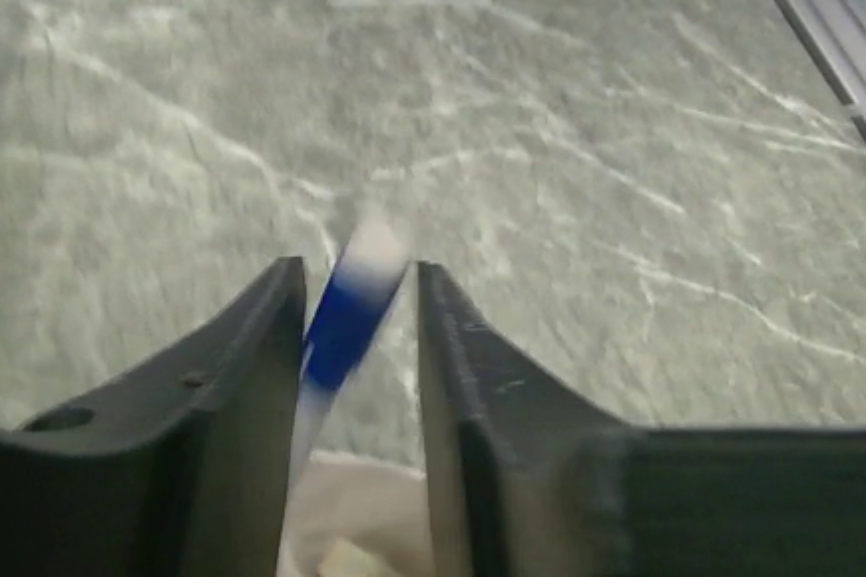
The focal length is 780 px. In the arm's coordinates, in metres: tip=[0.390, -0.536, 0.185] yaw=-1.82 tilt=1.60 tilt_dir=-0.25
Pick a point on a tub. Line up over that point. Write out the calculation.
Tub: pixel (335, 500)
Spot straight below the gripper: (360, 278)
Gap right in the picture ~ 0.002 m
Gap up in the picture ~ -0.018 m
Picture right, in the arm's axes = (cos(yaw), sin(yaw)) = (cos(-1.82), sin(-1.82)) = (-0.247, -0.969)
Picture up, in the arm's axes = (-sin(yaw), cos(yaw)) = (0.969, -0.247)
Move = gap right * picture right + gap up * picture up = 0.002 * (-0.247, -0.969) + (-0.018) * (0.969, -0.247) = (-0.018, 0.003) m
Goal = tip + move = (0.390, -0.536) + (-0.018, 0.003) = (0.372, -0.533) m
Length of the move = sqrt((-0.018)**2 + 0.003**2) = 0.018 m
Lined up before moving (within 0.02 m)? 0.018 < 0.02, so yes
